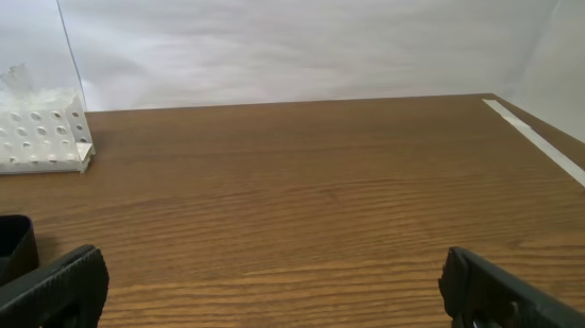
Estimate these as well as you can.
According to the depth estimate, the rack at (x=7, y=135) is 39.1 cm from the camera.
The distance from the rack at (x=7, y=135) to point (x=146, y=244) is 23.1 cm.
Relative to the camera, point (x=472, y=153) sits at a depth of 52.1 cm.
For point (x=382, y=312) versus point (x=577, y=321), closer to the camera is point (x=577, y=321).
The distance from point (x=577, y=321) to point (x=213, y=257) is 29.8 cm.
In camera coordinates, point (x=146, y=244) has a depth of 33.5 cm.
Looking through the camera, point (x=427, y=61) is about 66.3 cm away.
